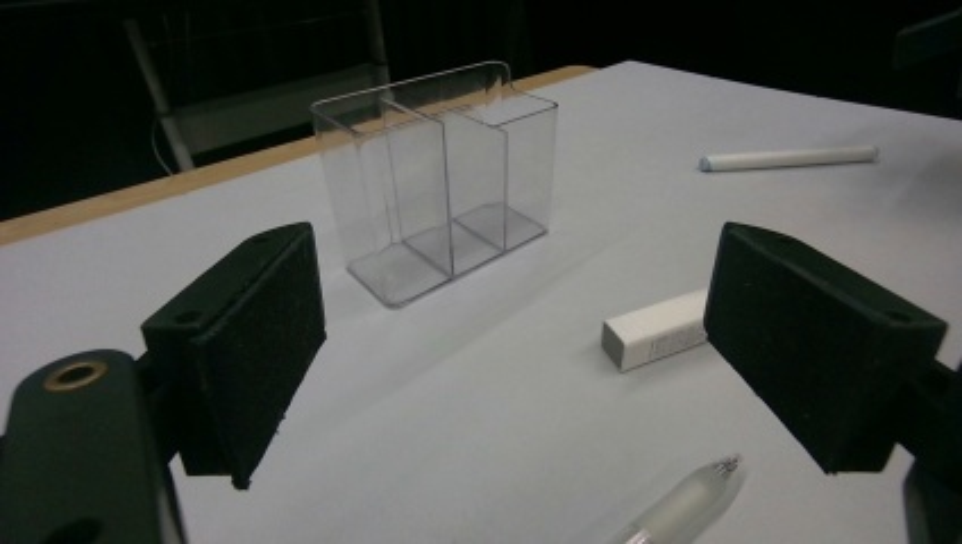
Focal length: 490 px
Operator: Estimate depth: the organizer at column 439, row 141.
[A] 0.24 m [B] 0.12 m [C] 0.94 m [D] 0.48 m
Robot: [A]
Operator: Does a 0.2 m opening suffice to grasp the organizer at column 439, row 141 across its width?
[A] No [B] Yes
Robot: [B]
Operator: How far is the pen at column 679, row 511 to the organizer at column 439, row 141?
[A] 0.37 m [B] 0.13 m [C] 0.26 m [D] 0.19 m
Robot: [D]
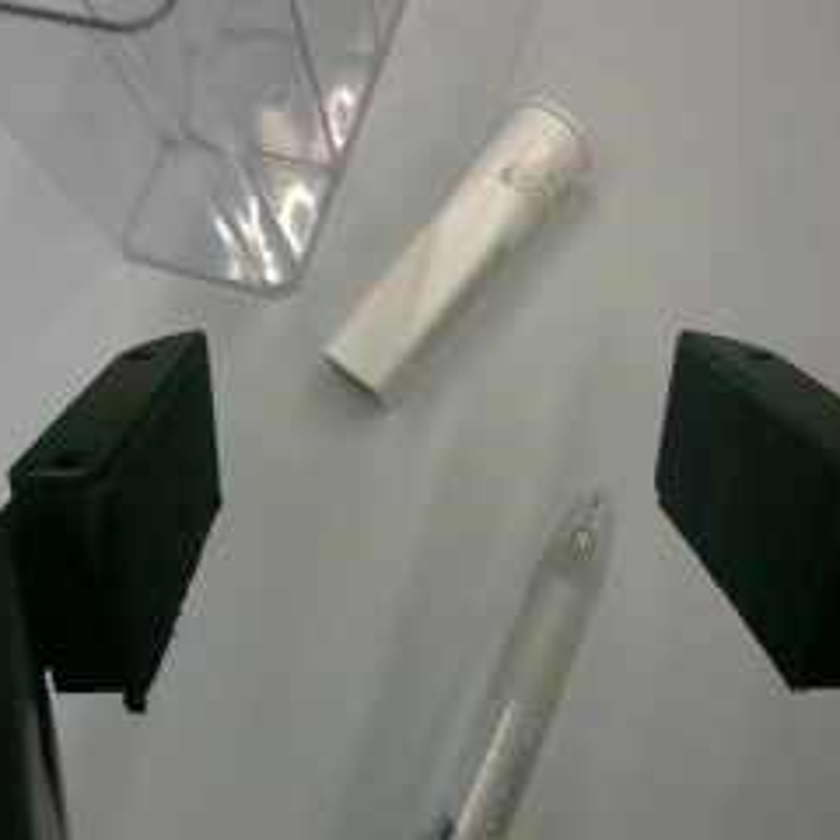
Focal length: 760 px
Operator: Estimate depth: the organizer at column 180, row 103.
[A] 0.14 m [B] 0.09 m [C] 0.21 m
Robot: [A]
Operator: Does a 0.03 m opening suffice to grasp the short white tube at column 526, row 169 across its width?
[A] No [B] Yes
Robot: [B]
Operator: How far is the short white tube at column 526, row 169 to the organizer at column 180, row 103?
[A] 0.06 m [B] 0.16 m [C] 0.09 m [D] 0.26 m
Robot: [C]
